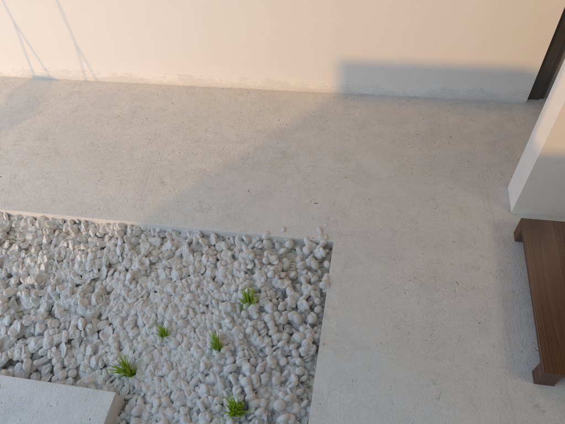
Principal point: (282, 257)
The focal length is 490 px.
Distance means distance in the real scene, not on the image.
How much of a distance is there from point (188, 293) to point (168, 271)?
16cm

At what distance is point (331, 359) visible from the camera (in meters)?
1.86

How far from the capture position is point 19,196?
8.15ft

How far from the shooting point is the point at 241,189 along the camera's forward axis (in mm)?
2416

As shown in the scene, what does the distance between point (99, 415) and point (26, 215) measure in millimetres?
1225

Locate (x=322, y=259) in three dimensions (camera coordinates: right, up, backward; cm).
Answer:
(18, -1, -220)

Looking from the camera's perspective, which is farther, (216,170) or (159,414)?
(216,170)

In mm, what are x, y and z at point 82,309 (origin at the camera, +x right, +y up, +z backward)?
(-856, -220, -2084)

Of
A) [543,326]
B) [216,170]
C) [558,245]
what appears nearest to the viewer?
[543,326]

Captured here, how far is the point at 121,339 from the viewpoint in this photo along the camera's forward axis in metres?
1.99

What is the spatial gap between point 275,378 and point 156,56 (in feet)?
6.65

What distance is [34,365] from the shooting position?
1.95 meters

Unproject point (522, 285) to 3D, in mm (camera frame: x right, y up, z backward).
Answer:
(983, -111, -1997)

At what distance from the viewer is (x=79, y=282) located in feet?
7.14

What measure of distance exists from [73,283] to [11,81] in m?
1.73

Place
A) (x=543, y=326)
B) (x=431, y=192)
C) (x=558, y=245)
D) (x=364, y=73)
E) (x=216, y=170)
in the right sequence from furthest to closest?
1. (x=364, y=73)
2. (x=216, y=170)
3. (x=431, y=192)
4. (x=558, y=245)
5. (x=543, y=326)

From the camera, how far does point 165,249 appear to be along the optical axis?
2.29m

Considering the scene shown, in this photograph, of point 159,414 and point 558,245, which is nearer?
point 159,414

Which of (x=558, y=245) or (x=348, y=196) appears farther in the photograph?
(x=348, y=196)

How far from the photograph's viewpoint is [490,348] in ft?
6.05

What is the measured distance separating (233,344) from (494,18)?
1963 millimetres

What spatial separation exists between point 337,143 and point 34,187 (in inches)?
62.7

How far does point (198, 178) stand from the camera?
248 centimetres
